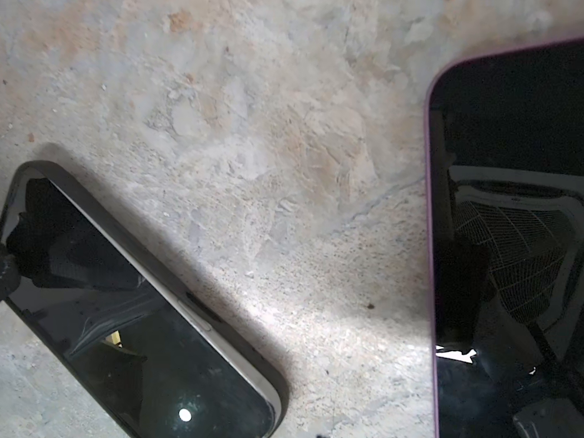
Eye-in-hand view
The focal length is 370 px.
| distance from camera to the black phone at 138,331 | 0.16 meters |
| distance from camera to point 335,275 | 0.14 meters |
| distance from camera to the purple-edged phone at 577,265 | 0.11 meters |
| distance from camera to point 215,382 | 0.15 meters |
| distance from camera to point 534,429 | 0.12 meters |
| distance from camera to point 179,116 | 0.15 meters |
